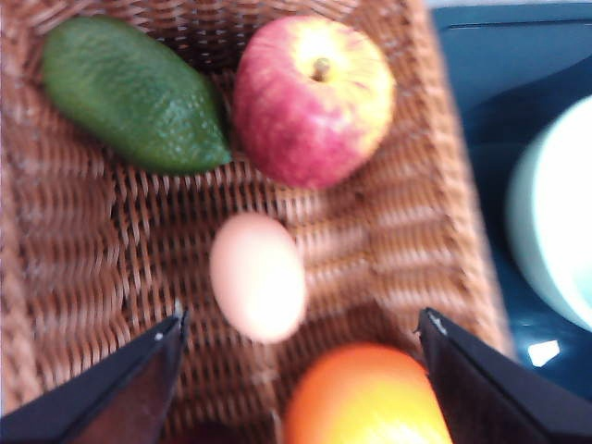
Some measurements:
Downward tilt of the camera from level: 78 degrees
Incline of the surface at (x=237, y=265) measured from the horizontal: 22 degrees
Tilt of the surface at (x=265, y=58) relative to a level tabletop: 22 degrees
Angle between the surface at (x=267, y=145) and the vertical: 19 degrees
